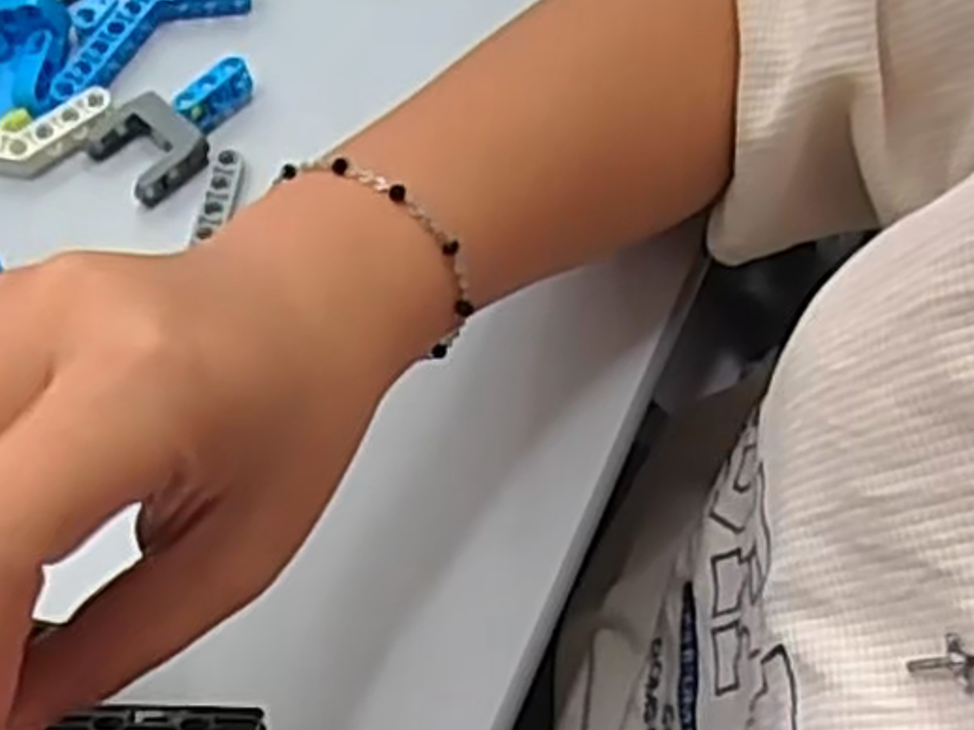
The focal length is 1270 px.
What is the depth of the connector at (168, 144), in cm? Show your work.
Edge pixels: (112, 109), (191, 181)
Physical size ≈ 3.5 cm
Size in the image = √((191 - 112)² + (181 - 109)²) = 107 px
Depth = focal length × physical size / size in the image = 1270 × 3.5 / 107 = 41.5 cm
